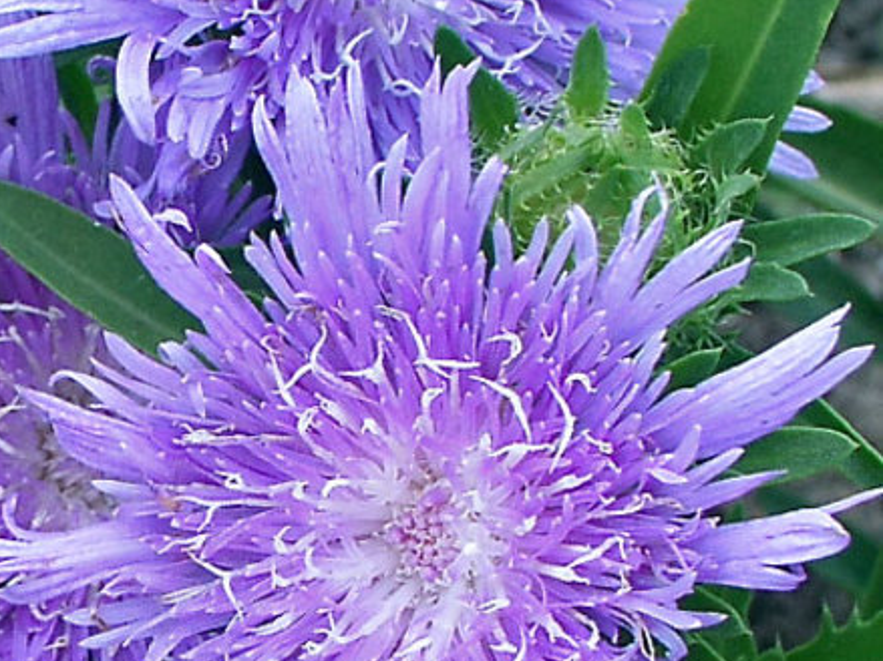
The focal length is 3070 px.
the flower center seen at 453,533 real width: 0.5 inches.
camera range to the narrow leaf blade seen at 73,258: 10.0 inches.
